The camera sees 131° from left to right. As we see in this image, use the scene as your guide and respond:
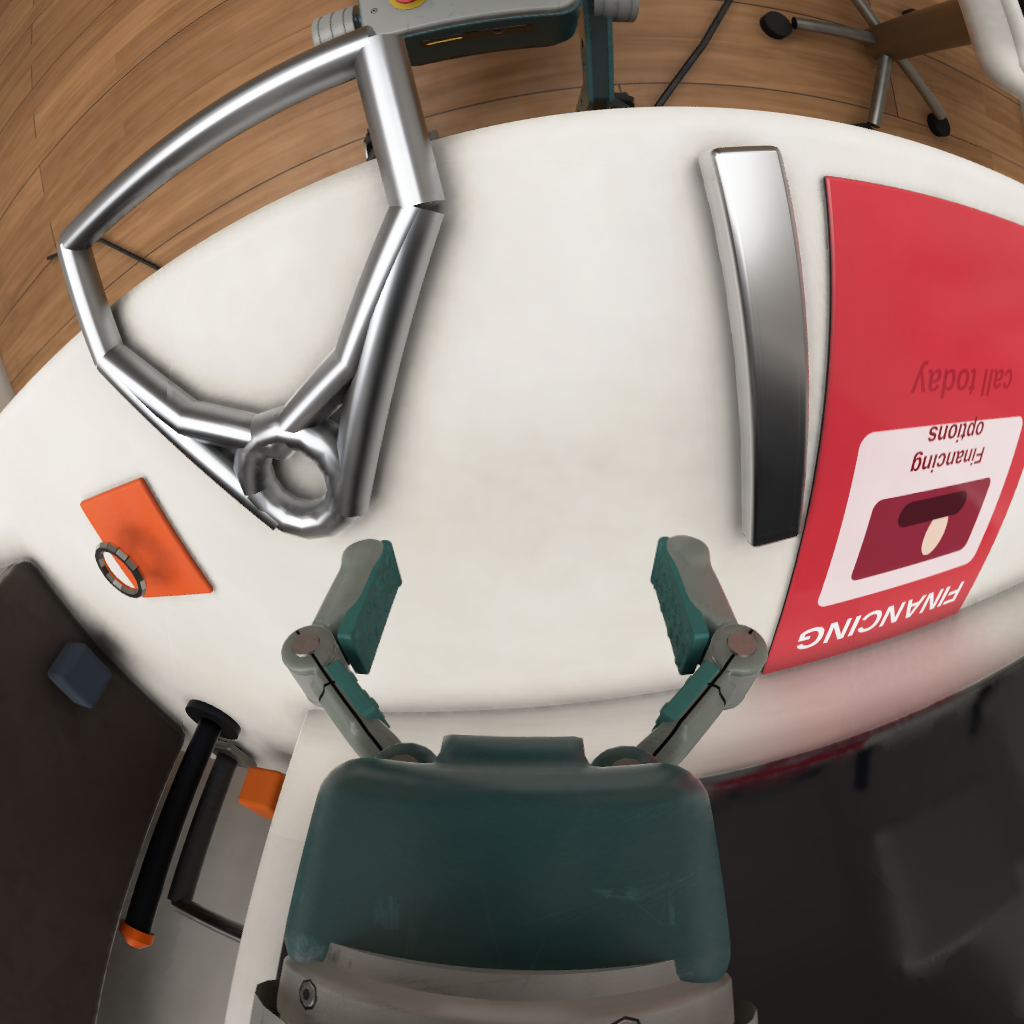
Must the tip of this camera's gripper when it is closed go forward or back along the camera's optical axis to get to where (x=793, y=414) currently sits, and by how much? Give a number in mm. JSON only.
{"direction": "forward", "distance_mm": 39}

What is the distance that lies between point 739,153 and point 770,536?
0.169m

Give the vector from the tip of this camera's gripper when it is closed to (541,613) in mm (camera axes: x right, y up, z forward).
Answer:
(14, -46, 136)

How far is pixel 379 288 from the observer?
139 millimetres

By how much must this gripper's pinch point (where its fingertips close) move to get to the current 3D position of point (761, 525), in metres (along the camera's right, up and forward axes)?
(0.116, 0.006, 0.072)

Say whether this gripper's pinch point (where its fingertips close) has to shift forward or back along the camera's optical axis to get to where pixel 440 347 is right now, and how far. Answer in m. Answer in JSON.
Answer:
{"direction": "forward", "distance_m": 0.050}

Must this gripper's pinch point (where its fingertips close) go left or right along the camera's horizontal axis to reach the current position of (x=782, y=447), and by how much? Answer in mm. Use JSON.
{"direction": "right", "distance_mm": 113}

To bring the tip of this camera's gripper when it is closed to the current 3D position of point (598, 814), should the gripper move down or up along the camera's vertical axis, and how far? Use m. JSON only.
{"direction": "down", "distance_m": 0.025}

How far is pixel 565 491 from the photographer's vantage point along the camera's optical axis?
0.207m

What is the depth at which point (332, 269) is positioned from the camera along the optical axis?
15.0 centimetres

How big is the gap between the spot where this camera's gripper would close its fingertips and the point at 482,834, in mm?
79

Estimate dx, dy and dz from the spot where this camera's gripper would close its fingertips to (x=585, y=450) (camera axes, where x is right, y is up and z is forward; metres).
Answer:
(0.029, 0.040, 0.075)

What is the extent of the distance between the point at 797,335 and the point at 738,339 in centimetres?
2.5

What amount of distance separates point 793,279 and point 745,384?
4.7 cm

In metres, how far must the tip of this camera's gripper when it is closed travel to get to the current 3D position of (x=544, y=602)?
0.137

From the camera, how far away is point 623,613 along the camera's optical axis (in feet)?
0.832

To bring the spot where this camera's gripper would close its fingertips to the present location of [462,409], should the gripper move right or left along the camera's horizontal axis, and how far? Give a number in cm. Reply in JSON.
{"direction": "left", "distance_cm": 2.4}

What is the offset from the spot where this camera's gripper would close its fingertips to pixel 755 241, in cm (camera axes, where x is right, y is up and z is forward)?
(8.2, 10.8, 0.2)

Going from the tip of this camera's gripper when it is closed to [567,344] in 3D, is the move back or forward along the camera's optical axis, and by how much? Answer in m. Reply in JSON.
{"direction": "forward", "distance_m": 0.048}

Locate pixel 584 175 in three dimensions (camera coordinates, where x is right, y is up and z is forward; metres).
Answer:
(0.026, 0.121, 0.128)
